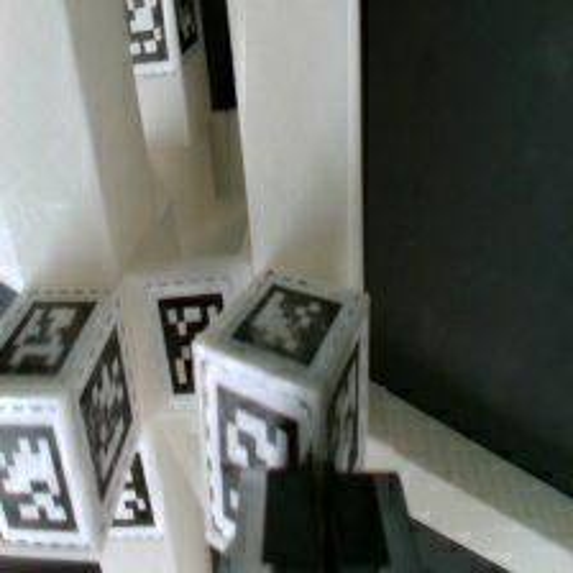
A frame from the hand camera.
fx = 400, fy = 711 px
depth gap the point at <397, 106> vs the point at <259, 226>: 0.08 metres
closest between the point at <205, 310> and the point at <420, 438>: the point at <205, 310>
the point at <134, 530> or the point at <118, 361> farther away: the point at <134, 530>
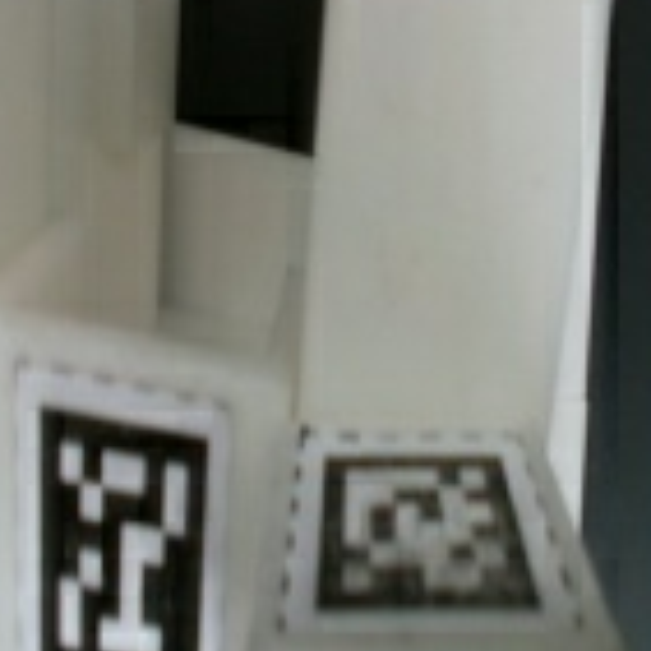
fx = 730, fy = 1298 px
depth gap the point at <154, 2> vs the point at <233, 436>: 0.06 metres
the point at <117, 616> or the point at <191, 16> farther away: the point at <191, 16>
